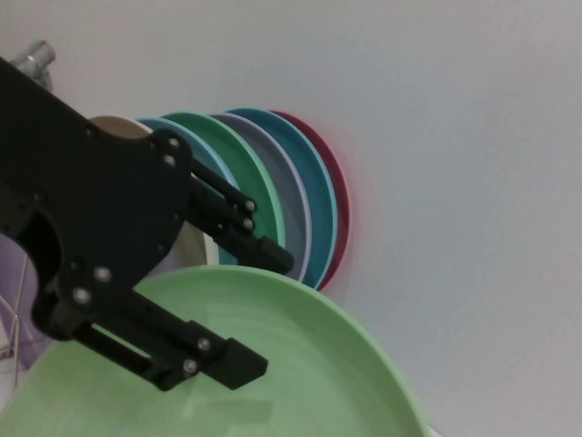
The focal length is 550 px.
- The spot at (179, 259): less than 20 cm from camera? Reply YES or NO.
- NO
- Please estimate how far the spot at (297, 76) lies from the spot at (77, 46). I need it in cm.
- approximately 35.0 cm
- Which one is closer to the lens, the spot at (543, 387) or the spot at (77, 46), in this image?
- the spot at (543, 387)
